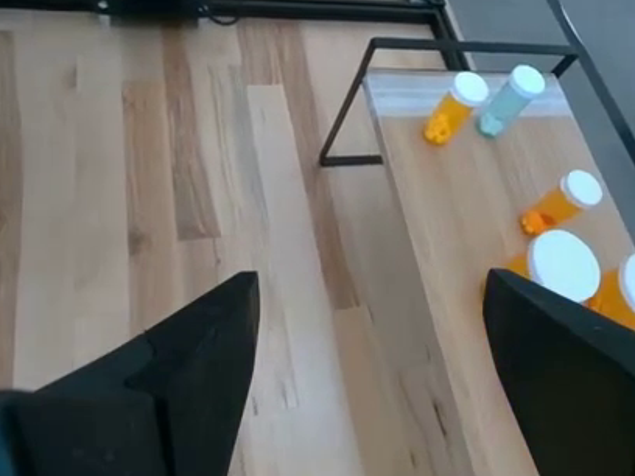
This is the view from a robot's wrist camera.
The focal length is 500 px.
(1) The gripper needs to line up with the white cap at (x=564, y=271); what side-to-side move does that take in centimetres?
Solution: I need to move sideways to line up with the white cap at (x=564, y=271), and the move is 12.9 cm right.
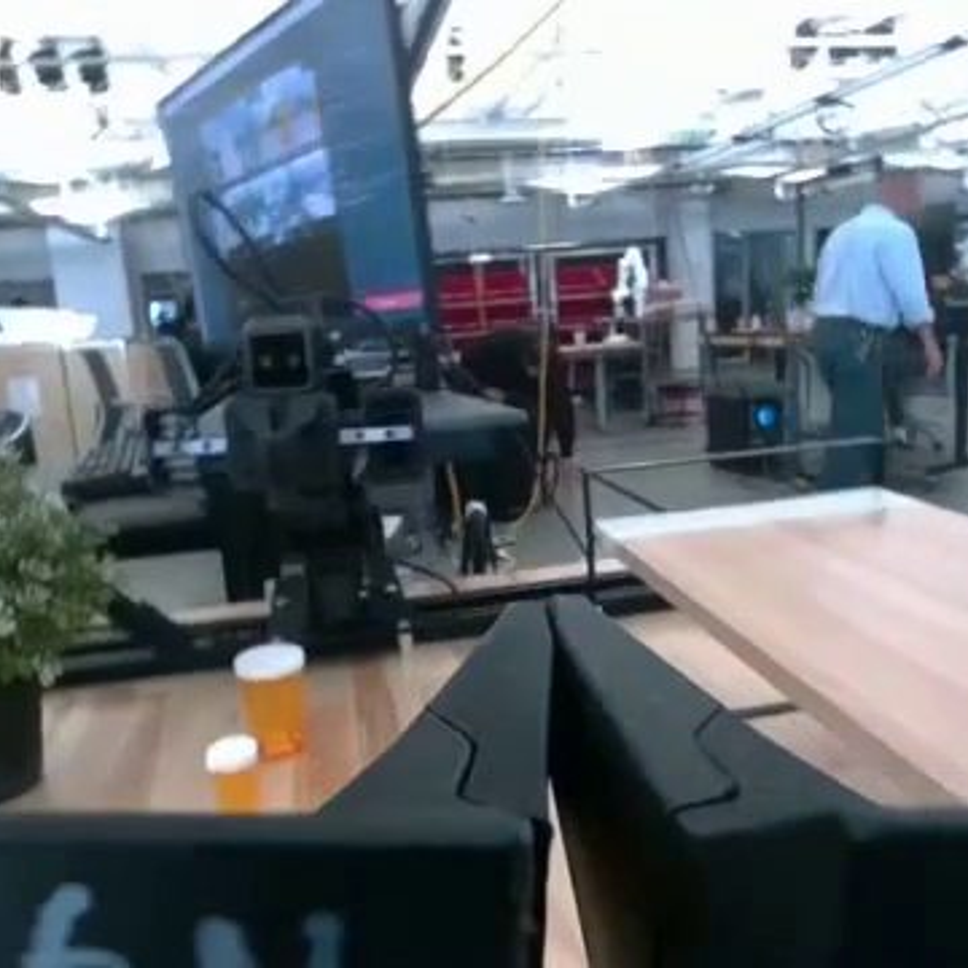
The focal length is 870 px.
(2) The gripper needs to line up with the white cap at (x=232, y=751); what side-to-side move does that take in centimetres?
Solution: I need to move sideways to line up with the white cap at (x=232, y=751), and the move is 13.7 cm left.
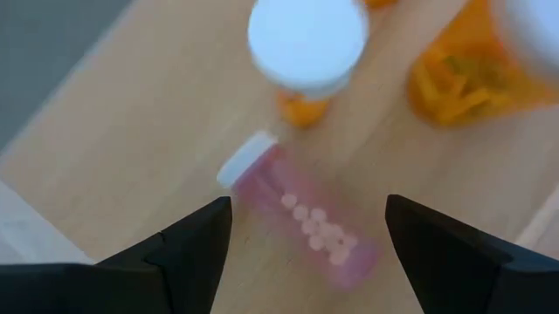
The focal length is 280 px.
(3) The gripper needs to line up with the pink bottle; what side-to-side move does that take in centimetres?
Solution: I need to move sideways to line up with the pink bottle, and the move is 0.3 cm left.
